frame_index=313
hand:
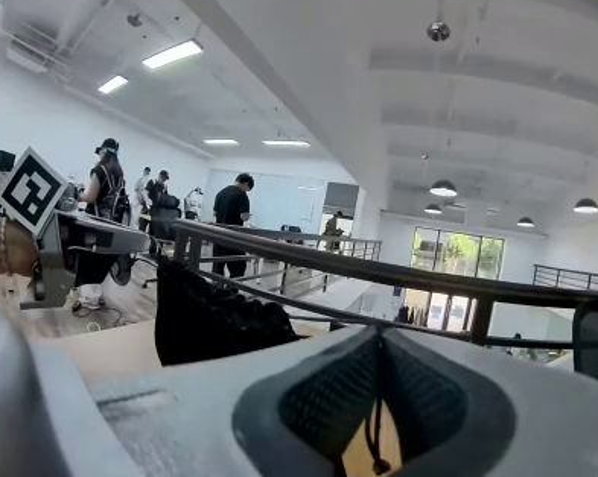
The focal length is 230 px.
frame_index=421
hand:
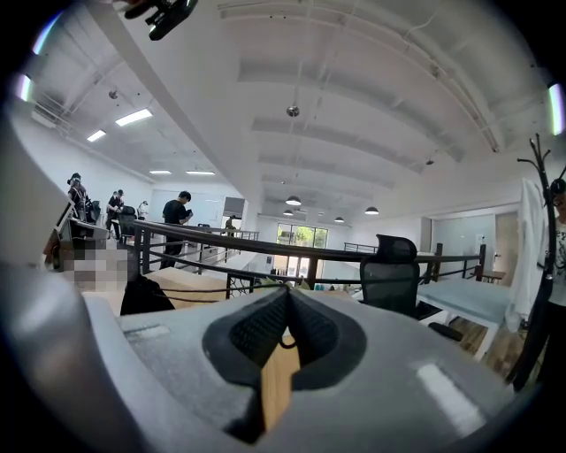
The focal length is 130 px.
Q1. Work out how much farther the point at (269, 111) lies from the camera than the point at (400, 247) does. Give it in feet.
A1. 5.9ft more distance.

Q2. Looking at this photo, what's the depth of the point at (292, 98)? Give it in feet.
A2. Close to 6.9ft.

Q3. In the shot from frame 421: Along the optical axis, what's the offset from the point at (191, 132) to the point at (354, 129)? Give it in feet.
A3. It's 4.5ft farther away.

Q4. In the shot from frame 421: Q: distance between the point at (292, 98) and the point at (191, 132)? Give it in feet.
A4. I'd say 6.7ft.

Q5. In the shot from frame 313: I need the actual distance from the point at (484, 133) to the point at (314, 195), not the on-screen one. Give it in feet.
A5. Around 12.9ft, point to point.

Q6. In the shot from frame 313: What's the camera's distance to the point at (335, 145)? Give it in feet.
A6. Somewhere near 9.1ft.

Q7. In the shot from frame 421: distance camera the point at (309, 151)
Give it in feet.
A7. The camera is 12.2ft from the point at (309, 151).

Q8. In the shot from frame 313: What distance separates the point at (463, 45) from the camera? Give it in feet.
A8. It's 5.8ft away.

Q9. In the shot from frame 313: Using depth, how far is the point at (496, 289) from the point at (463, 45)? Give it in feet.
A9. About 10.3ft apart.

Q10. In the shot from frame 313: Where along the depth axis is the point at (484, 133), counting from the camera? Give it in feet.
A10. Depth: 9.7ft.

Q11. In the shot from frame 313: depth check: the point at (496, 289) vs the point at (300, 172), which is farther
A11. I'd go with the point at (300, 172).

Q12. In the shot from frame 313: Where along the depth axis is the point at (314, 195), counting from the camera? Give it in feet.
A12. Somewhere near 17.9ft.

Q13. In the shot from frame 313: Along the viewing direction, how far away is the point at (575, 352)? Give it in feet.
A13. The depth is 1.0ft.

